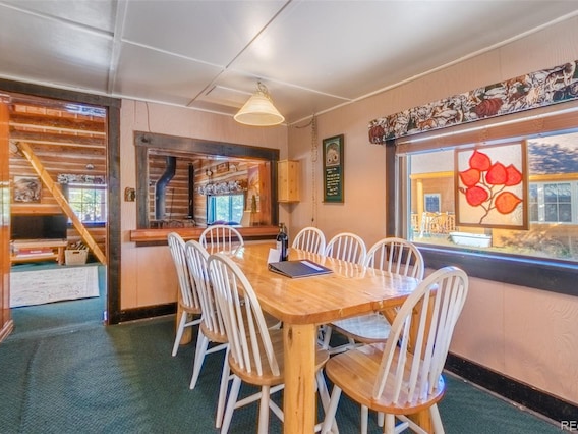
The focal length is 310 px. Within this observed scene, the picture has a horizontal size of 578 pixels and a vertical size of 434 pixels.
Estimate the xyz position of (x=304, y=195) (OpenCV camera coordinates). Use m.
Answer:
(0.20, -0.27, 3.81)

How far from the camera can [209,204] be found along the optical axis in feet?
22.7

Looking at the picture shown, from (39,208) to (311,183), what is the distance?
608 centimetres

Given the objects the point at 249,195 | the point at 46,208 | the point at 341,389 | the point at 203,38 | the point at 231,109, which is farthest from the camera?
the point at 46,208

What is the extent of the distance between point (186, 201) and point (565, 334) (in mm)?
7213

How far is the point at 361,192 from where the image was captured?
9.82ft

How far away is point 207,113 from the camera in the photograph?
3549 millimetres

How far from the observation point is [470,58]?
2.07 meters

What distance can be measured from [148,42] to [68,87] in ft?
4.44

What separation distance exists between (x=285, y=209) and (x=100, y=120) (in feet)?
9.02

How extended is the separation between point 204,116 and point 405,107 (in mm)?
2195

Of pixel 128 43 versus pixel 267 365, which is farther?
pixel 128 43

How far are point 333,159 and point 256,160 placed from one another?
3.71 feet

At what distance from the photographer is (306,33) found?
6.14 ft

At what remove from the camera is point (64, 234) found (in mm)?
6640

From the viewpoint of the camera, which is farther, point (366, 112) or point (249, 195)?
point (249, 195)

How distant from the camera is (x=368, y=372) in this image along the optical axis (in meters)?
1.32

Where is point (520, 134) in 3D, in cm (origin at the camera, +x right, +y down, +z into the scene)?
(144, -51, 186)

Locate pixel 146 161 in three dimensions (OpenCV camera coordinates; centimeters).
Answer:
(-146, -57, 322)

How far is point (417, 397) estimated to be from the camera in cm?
115

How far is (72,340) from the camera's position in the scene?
273cm

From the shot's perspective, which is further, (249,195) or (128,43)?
(249,195)

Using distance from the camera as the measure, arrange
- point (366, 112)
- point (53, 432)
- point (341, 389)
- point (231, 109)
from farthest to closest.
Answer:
point (231, 109) > point (366, 112) > point (53, 432) > point (341, 389)
